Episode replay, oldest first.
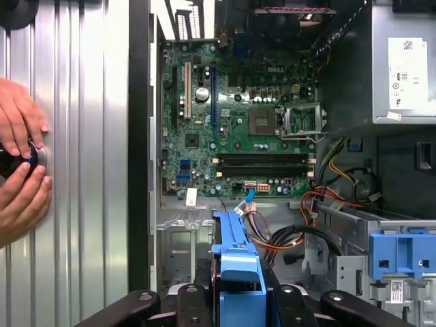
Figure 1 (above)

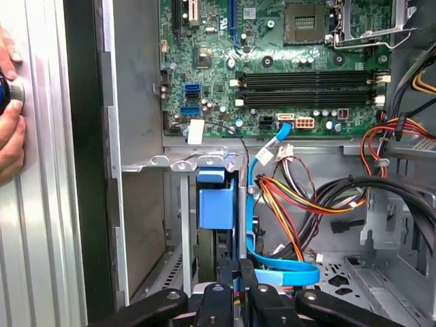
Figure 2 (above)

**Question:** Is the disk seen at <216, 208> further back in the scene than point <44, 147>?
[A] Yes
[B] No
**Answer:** [B]

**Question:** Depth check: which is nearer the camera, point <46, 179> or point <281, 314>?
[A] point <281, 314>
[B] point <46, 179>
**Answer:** [A]

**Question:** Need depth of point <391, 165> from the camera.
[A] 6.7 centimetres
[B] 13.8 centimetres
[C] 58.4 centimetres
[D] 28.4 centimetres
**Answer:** [D]

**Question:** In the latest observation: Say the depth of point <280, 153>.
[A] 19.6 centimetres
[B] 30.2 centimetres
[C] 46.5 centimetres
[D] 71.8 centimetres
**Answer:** [B]

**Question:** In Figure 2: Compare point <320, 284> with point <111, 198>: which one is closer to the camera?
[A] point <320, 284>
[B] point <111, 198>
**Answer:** [B]

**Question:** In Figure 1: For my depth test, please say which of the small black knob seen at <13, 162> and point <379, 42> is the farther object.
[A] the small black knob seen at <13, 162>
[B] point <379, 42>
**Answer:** [A]

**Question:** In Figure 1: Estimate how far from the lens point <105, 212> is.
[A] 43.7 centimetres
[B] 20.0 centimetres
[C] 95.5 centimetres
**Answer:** [A]

